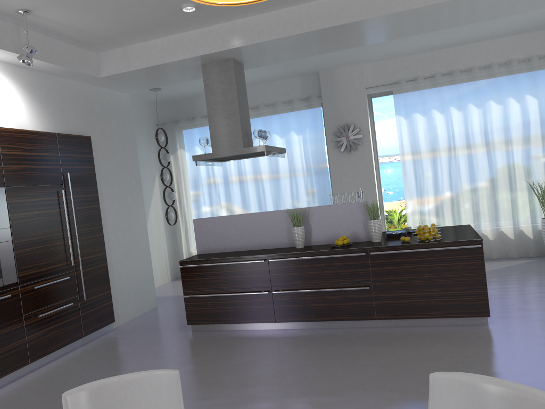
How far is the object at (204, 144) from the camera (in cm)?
609.5
